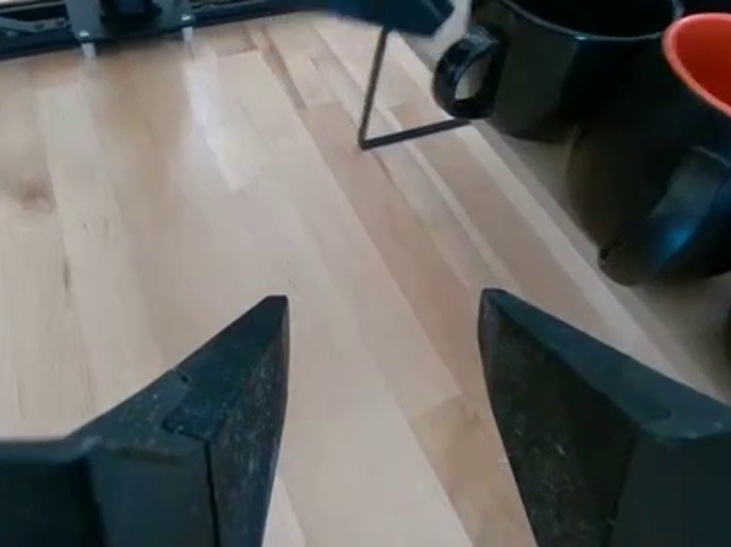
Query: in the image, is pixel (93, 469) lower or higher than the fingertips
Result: Lower.
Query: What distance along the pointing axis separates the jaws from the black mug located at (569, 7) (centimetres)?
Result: 27.7cm.
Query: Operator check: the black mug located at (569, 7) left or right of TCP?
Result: Right.
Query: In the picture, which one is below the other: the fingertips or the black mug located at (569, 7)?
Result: The fingertips.
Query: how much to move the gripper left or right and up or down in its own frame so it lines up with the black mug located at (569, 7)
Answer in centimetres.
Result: 13.6cm to the right and 6.1cm up.
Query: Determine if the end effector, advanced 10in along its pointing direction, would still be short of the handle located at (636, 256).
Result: Nope.
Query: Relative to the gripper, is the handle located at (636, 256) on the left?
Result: Nope.
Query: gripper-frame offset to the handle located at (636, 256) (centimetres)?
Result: 12.9cm to the right, 4.6cm down and 14.2cm forward.
